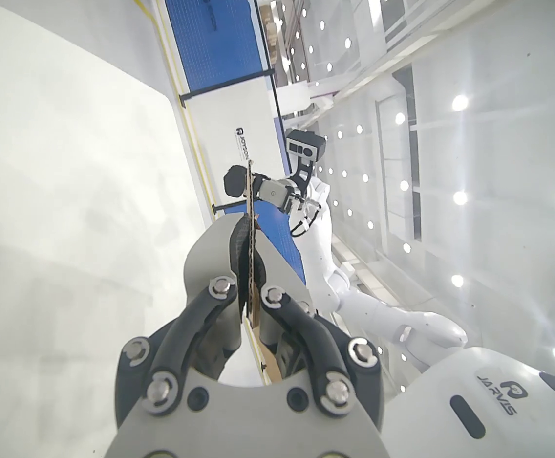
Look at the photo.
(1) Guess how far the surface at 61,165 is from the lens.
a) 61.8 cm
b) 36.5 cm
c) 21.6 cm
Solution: c
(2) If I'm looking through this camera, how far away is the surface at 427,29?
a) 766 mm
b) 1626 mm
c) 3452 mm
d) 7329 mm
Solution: c
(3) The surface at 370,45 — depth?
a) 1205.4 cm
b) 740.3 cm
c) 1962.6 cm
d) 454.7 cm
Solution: d
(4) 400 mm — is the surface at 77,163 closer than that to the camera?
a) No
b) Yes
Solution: b
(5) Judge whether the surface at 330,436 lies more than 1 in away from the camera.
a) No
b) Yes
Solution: b
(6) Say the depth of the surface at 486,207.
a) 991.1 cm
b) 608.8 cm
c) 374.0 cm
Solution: c
